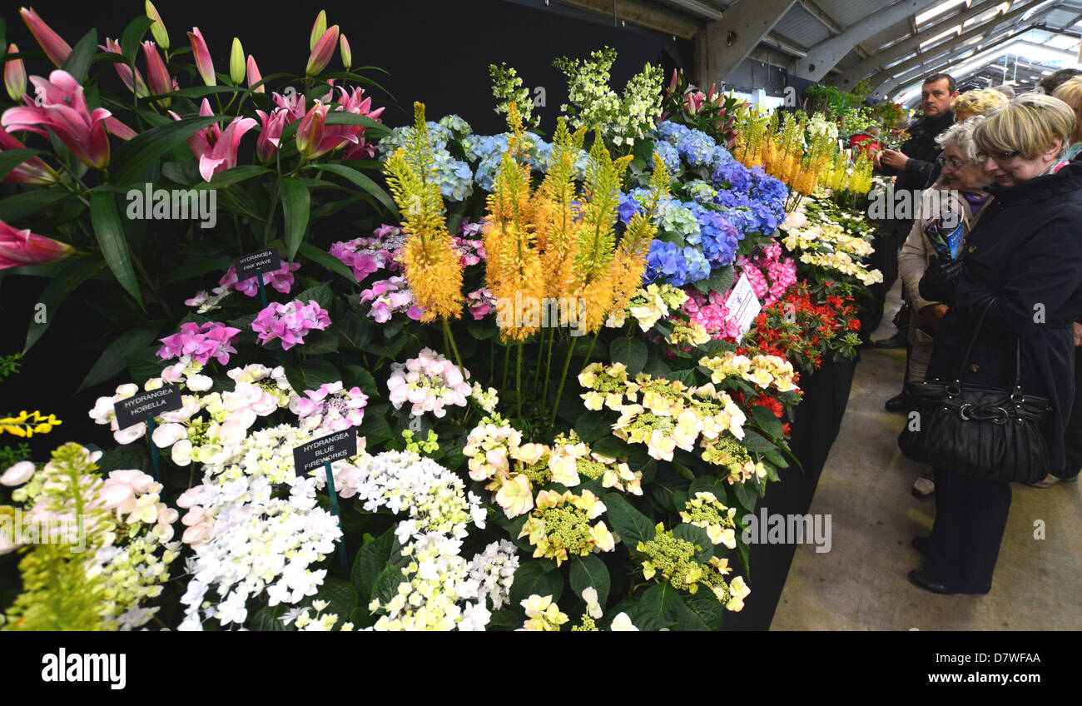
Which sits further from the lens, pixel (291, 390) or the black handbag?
the black handbag
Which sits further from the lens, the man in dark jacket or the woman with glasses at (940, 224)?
the man in dark jacket
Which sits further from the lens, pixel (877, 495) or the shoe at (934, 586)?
pixel (877, 495)
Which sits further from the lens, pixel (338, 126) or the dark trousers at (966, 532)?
the dark trousers at (966, 532)
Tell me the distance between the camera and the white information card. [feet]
6.4 ft
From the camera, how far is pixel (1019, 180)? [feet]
5.5 ft
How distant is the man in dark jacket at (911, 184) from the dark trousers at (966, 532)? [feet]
5.9 ft
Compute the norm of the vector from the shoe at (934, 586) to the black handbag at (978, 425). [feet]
2.4 ft
